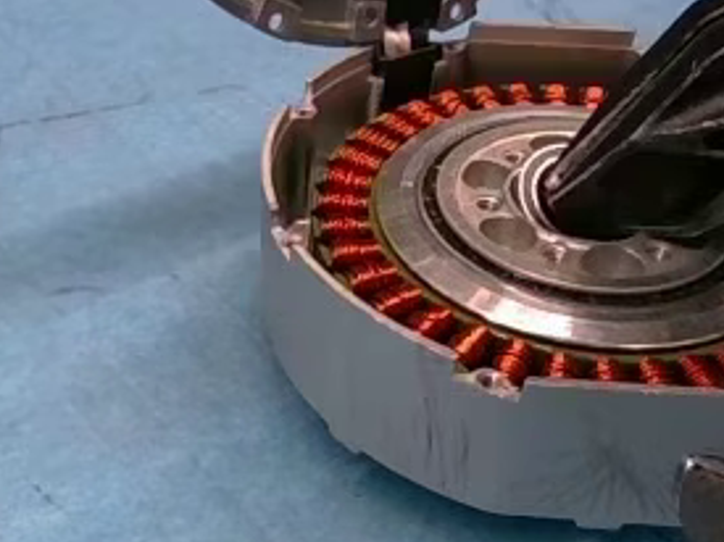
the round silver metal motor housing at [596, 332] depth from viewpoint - 0.137 m
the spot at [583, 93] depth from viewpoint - 0.189 m
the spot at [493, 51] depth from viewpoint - 0.191 m
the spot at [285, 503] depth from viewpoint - 0.144 m
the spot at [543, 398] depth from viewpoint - 0.120 m
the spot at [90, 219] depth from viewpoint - 0.194 m
